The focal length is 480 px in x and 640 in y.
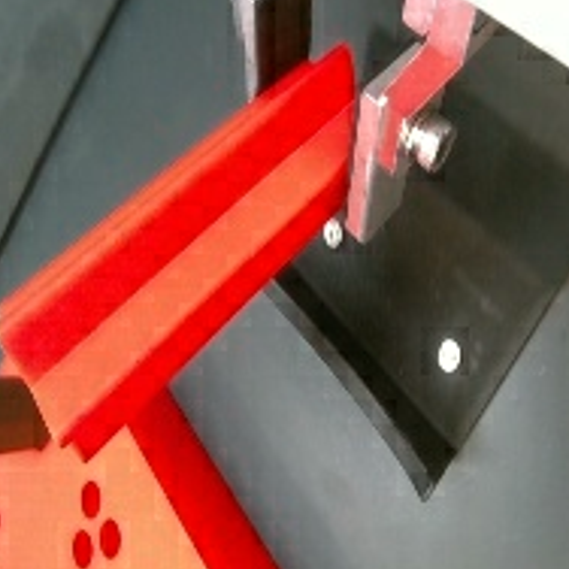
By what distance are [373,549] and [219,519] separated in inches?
3.17

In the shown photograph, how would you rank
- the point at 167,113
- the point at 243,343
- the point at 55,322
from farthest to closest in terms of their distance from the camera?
the point at 167,113 → the point at 243,343 → the point at 55,322

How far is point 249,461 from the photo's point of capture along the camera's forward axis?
27.5cm

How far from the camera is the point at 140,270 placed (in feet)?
0.372

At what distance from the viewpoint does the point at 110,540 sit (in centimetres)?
25.5

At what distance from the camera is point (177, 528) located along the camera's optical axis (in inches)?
9.16

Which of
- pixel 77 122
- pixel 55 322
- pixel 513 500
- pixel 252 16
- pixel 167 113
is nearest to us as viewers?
pixel 55 322

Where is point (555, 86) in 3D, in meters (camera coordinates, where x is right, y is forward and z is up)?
(0.131, 0.222, 0.072)

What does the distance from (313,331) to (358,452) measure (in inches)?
2.83

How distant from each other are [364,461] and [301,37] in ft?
0.547

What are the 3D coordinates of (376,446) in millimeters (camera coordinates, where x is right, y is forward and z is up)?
(47, 244, -62)

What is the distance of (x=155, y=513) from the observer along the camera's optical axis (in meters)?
0.239

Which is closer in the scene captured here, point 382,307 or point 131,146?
point 382,307

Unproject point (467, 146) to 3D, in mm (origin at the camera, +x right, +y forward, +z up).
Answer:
(91, 231, 51)

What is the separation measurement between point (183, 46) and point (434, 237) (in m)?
0.202

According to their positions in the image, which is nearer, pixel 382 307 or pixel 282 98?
pixel 282 98

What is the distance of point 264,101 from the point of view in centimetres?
13.2

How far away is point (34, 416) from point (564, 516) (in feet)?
0.905

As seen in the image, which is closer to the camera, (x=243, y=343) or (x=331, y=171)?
(x=331, y=171)

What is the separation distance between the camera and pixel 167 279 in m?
0.116

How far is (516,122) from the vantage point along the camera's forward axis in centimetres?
22.8

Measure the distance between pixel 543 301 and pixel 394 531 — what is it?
109 mm

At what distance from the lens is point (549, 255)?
207 millimetres
